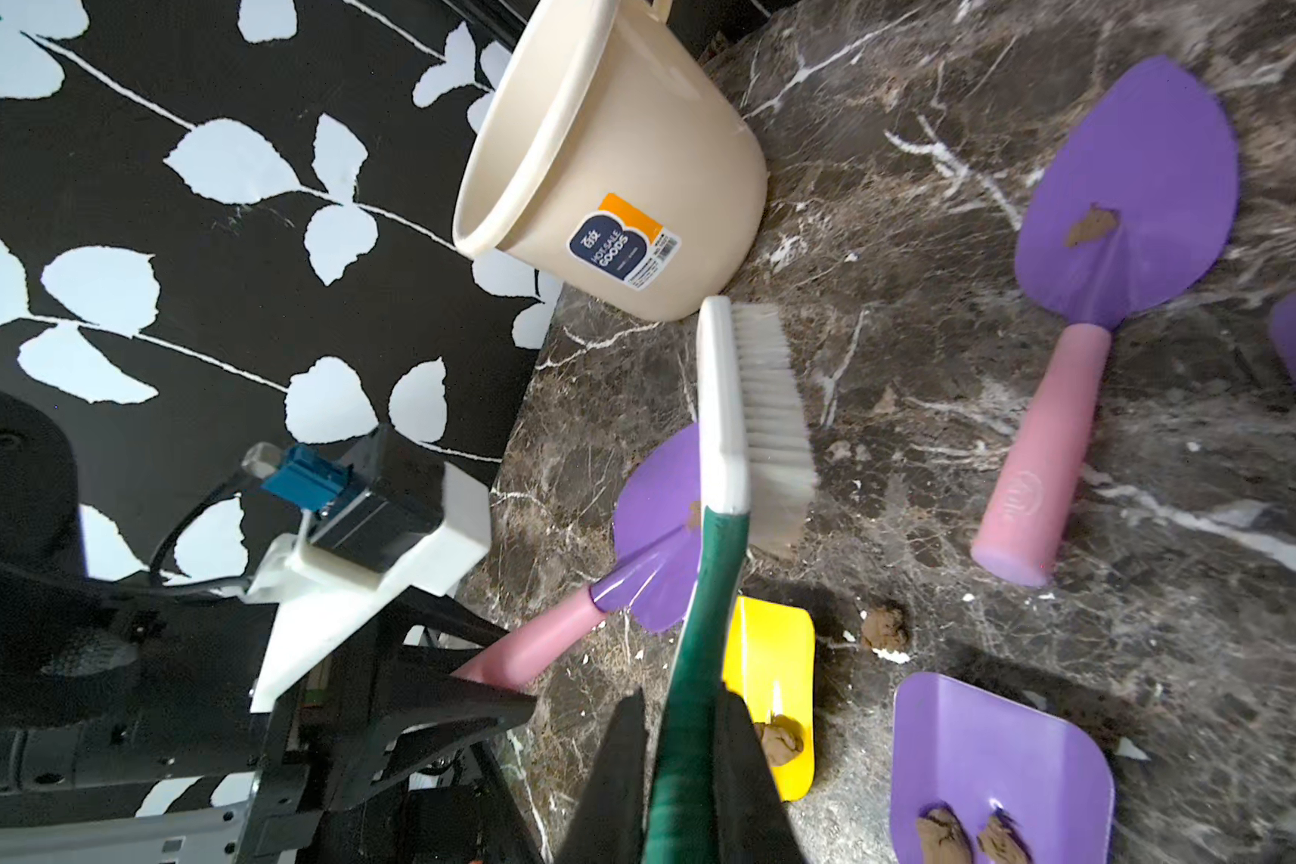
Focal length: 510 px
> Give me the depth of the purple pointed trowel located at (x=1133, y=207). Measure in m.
0.214 meters
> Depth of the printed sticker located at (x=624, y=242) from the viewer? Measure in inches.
13.8 inches
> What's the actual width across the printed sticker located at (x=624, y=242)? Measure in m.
0.064 meters
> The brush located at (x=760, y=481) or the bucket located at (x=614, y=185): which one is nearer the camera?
The brush
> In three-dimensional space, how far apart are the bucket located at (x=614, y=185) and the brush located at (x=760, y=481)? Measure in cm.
25.8 centimeters
